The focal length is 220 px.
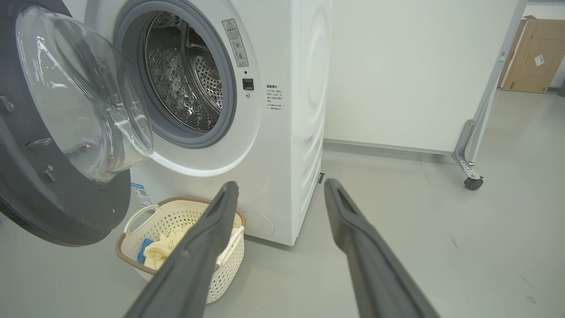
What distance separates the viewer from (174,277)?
6.1 cm

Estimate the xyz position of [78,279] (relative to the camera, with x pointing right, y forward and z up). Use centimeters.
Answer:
(-54.3, 55.6, -32.7)

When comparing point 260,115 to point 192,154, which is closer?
point 260,115

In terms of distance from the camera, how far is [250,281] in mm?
544

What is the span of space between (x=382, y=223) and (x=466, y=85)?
0.644m

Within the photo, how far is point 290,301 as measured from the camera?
0.499m

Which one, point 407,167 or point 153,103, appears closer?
point 153,103

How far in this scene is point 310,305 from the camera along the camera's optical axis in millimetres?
490

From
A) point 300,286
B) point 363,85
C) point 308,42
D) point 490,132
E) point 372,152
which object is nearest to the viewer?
point 308,42

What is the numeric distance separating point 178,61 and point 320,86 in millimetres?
401

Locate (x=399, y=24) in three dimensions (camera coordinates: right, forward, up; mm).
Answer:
(437, 798, 491)

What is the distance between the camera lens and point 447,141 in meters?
0.947

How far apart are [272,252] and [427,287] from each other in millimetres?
394

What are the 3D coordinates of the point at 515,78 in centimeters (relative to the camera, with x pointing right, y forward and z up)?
(260.0, 231.2, 87.9)

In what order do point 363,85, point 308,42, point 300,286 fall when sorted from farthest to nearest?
point 363,85 → point 300,286 → point 308,42

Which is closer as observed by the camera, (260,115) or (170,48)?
(260,115)

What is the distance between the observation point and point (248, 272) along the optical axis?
0.564m

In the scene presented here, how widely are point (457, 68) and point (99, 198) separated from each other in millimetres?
1129

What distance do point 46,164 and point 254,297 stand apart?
0.469 metres

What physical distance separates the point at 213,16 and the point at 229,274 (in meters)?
0.529

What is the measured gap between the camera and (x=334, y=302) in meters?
0.495

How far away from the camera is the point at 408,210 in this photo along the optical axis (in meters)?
0.751

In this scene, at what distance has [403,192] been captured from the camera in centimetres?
84.0
